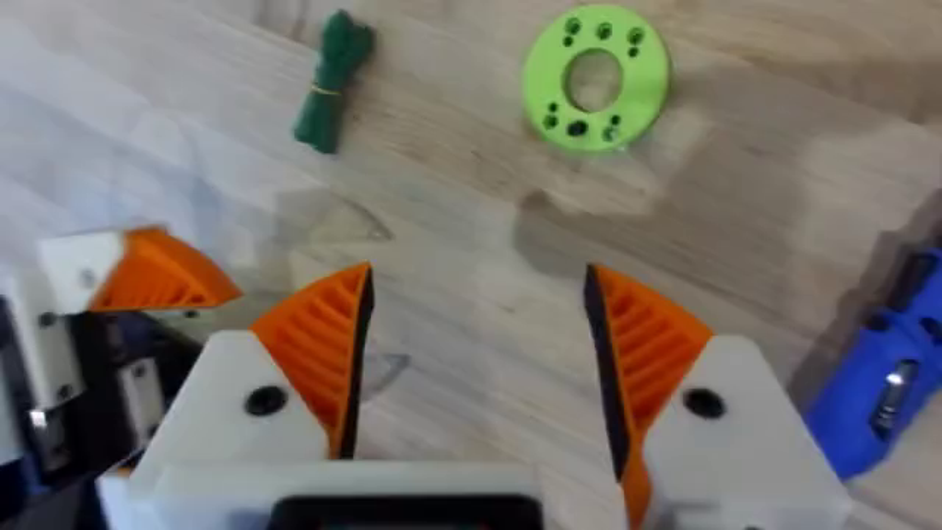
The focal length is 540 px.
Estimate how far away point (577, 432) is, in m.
0.41
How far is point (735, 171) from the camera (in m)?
0.34
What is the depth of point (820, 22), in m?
0.30
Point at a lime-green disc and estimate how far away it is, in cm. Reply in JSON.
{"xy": [607, 28], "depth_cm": 32.7}
